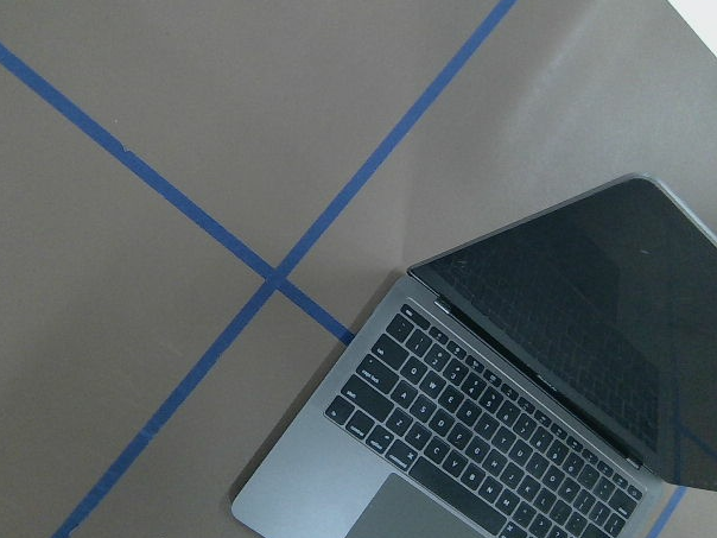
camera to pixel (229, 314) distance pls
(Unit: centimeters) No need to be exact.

Approx. 39 centimeters

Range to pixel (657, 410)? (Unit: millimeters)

Approx. 384 millimeters

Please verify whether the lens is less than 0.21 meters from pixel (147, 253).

No

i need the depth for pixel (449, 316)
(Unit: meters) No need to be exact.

Approx. 0.42 meters

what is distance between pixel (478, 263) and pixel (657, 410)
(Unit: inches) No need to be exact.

Approx. 7 inches

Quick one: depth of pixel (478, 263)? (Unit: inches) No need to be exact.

Approx. 14 inches

